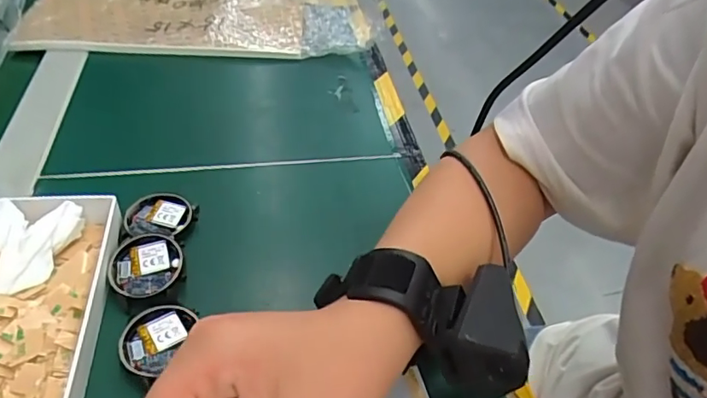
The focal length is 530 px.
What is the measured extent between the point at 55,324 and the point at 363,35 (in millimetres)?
394

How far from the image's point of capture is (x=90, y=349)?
290mm

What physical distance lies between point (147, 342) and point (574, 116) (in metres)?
0.277

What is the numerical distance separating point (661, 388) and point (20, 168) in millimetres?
470

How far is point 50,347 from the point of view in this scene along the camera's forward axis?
0.287 meters

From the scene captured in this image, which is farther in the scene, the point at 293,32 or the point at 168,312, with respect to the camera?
the point at 293,32

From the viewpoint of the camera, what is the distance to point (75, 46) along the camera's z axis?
1.754ft

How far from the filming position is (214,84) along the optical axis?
552 mm

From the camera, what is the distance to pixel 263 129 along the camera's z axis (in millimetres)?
464

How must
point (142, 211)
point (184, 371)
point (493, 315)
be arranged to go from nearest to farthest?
point (184, 371)
point (493, 315)
point (142, 211)

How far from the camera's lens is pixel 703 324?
0.255 meters

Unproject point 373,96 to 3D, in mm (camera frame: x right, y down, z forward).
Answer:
(20, -100, 514)

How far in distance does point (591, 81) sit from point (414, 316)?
6.78 inches

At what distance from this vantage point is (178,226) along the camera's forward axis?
1.185 feet

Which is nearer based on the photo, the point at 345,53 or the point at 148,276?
the point at 148,276

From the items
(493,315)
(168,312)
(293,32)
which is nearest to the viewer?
(493,315)

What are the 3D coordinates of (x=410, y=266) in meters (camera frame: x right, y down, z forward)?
(0.027, 0.033, 0.255)

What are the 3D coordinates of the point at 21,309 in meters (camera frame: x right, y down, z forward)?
(-0.189, 0.063, 0.300)

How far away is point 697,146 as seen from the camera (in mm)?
256

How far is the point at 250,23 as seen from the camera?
585 mm

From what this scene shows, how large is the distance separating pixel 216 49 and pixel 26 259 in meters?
0.303

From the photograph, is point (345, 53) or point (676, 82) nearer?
point (676, 82)

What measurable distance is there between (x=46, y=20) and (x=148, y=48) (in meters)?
0.128
